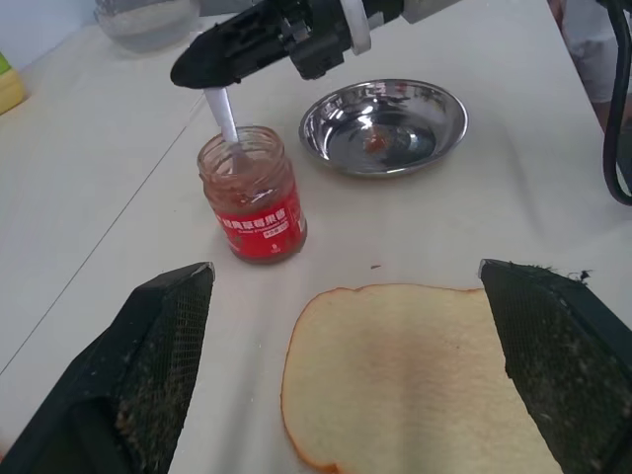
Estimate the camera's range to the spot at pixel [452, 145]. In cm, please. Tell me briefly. Roughly 30.4 cm from the viewpoint.
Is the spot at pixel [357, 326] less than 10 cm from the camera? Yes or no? no
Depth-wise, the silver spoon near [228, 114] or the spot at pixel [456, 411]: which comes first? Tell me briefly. The spot at pixel [456, 411] is closest.
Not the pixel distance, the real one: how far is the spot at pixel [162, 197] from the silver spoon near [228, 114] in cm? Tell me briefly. My estimate is 16.9 cm.
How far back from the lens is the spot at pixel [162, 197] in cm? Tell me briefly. Around 36.9 cm.
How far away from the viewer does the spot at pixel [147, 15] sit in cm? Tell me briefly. About 59.0 cm from the camera.
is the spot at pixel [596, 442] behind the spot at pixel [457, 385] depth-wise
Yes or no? no
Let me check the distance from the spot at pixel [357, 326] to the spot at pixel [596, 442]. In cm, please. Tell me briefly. approx 16.9 cm
